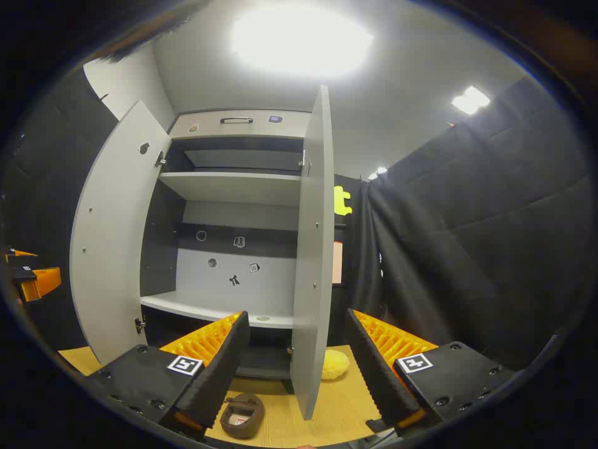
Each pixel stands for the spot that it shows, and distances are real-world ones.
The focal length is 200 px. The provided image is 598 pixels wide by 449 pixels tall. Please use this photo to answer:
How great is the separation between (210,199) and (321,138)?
59.9cm

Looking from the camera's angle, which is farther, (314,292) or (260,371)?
(260,371)

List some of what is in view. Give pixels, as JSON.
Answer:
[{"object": "bench", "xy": [332, 405]}]

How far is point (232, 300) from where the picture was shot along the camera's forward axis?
26.86 inches

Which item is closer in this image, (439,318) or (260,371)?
(260,371)

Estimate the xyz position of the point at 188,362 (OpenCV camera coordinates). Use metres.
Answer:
(-0.049, 0.069, 0.057)

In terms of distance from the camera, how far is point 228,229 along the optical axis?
29.74 inches

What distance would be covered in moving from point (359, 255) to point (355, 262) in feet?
0.177

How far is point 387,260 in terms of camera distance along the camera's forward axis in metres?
1.048

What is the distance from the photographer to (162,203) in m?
0.561

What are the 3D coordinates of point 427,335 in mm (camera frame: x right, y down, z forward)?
(604, 580, 643)

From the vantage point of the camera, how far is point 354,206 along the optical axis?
1324 mm

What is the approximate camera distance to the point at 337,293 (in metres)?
1.062

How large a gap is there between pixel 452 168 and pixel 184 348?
106.1 cm

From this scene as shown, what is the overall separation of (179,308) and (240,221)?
44.9 centimetres

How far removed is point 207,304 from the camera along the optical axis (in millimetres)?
576

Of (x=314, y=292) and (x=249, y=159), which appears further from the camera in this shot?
(x=249, y=159)

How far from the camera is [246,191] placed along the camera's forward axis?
65.6 centimetres
